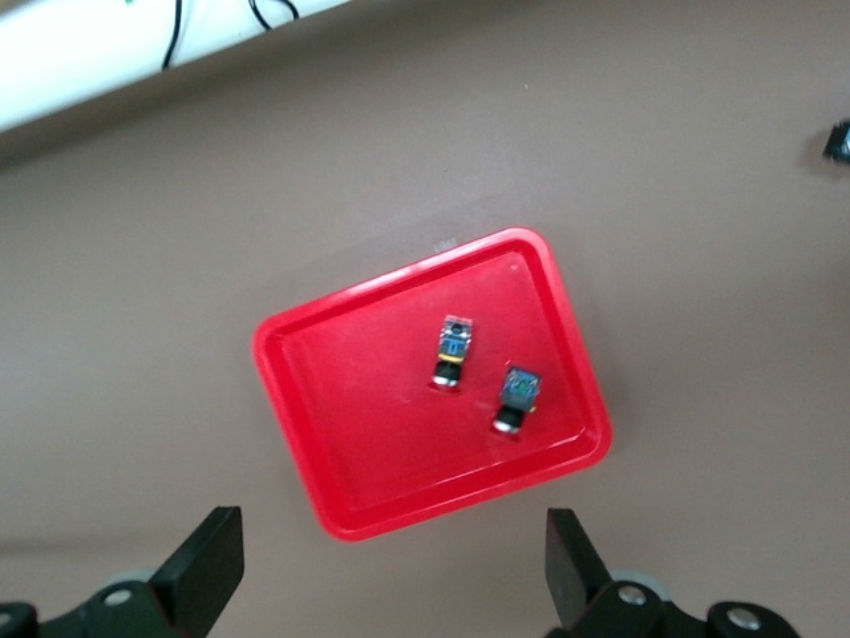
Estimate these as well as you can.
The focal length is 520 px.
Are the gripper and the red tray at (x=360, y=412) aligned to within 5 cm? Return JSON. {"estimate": false}
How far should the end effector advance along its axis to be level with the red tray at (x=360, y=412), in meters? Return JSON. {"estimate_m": 0.407}
